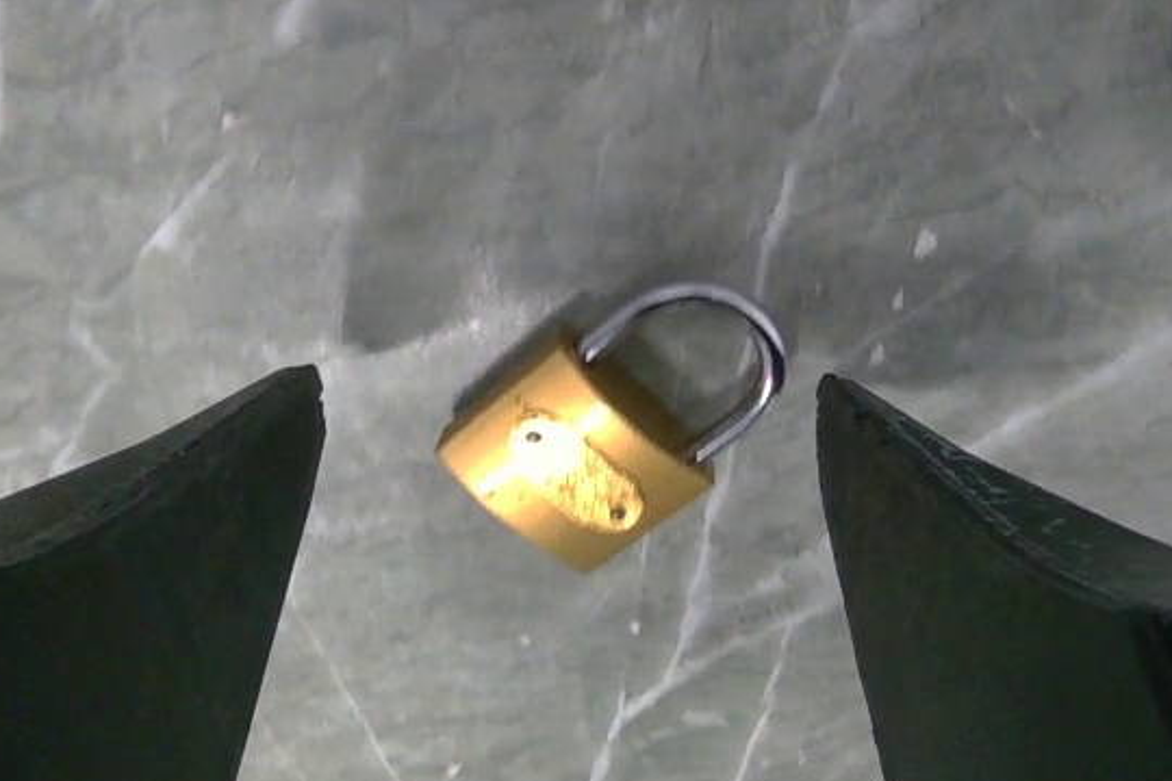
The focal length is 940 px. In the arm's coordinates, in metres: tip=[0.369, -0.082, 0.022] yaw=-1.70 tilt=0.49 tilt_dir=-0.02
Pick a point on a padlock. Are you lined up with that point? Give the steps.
Padlock: pixel (565, 447)
Spot straight below the gripper: (566, 391)
Gap right in the image ~ -0.001 m
Gap up in the image ~ -0.009 m
Image right, in the arm's axes = (cos(yaw), sin(yaw)) = (cos(-1.70), sin(-1.70)) = (-0.129, -0.992)
Image up, in the arm's axes = (-sin(yaw), cos(yaw)) = (0.992, -0.129)
Move = gap right * image right + gap up * image up = -0.001 * (-0.129, -0.992) + (-0.009) * (0.992, -0.129) = (-0.009, 0.002) m
Goal = tip + move = (0.369, -0.082) + (-0.009, 0.002) = (0.360, -0.080) m
Distance to move = sqrt((-0.009)**2 + 0.002**2) = 0.009 m
Lined up (within 0.02 m)? 0.009 < 0.02, so yes
